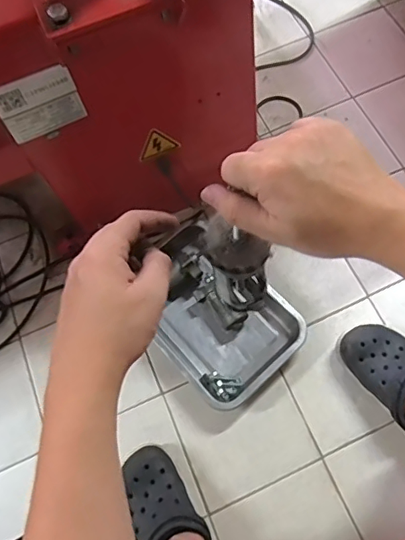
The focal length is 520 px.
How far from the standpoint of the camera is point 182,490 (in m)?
0.825

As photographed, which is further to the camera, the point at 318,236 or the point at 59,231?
the point at 59,231

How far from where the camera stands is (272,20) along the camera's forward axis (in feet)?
4.037

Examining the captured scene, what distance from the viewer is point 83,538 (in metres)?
0.289

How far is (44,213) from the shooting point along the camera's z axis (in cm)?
107.3

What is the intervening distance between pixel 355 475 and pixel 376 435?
0.237ft

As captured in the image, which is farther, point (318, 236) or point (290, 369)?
point (290, 369)

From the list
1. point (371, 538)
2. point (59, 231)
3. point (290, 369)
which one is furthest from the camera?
point (59, 231)

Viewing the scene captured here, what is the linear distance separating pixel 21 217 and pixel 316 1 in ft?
2.840

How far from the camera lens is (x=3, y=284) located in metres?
1.016

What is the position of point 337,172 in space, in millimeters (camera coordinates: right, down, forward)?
(81, -58, 306)

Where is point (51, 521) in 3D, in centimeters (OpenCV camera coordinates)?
(-8.0, 13.4, 29.4)

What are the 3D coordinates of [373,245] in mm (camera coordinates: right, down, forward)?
(102, -14, 305)

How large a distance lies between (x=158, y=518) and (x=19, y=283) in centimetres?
49.2

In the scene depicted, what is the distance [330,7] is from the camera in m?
1.218

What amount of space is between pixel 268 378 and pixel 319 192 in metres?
0.636

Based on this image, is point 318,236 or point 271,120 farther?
point 271,120

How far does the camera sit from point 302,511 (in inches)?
33.12

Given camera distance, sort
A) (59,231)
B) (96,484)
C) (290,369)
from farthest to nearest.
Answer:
(59,231)
(290,369)
(96,484)

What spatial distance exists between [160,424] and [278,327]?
262 millimetres

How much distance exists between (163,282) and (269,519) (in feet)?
2.080

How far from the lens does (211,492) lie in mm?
862

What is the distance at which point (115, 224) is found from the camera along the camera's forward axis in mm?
367
